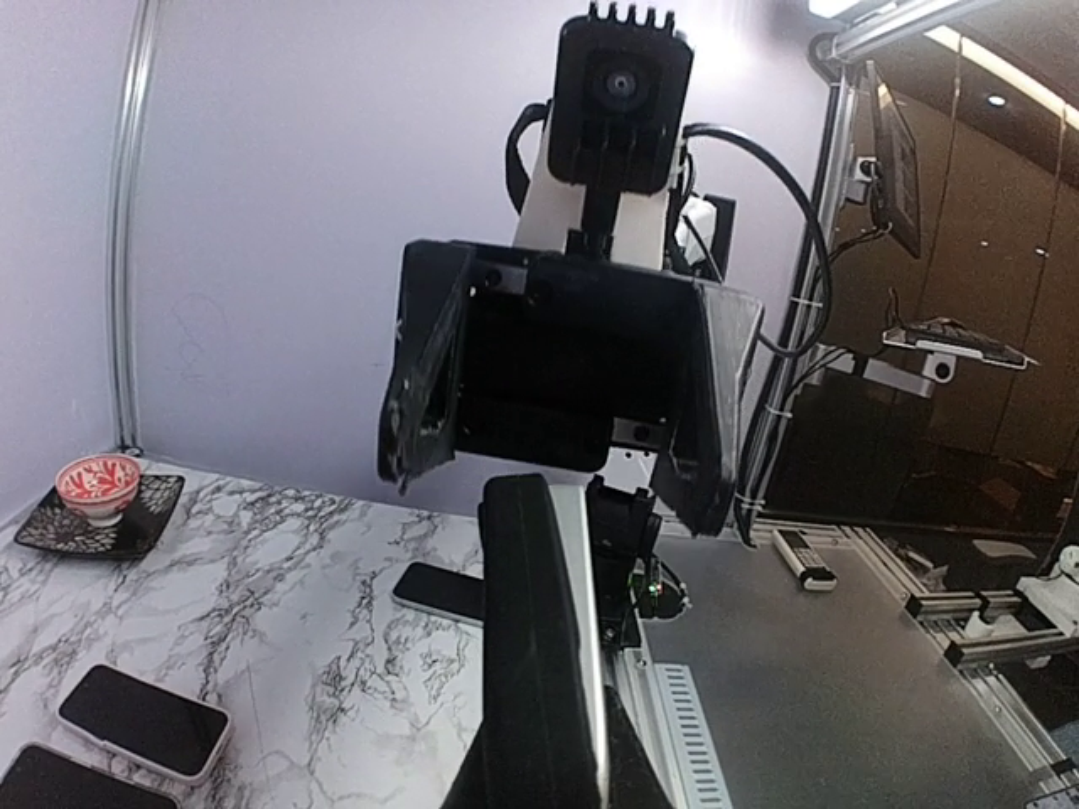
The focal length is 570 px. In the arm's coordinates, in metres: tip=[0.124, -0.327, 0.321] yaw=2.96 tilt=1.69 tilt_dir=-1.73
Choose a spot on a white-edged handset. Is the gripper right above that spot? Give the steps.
White-edged handset: pixel (174, 733)
Spot straight below the gripper: below the image
Gap right in the image ≈ -0.247 m
Gap up in the image ≈ 0.159 m
Image right, in the arm's axes = (cos(yaw), sin(yaw)) = (cos(2.96), sin(2.96)) = (-0.984, 0.181)
Image up, in the arm's axes = (-sin(yaw), cos(yaw)) = (-0.181, -0.984)
Move = gap right * image right + gap up * image up = -0.247 * (-0.984, 0.181) + 0.159 * (-0.181, -0.984) = (0.214, -0.201) m
Goal = tip + move = (0.124, -0.327) + (0.214, -0.201) = (0.338, -0.528) m
Length of the move = sqrt(0.214^2 + (-0.201)^2) = 0.294 m
Lined up (within 0.02 m)? 0.294 >= 0.02, so no
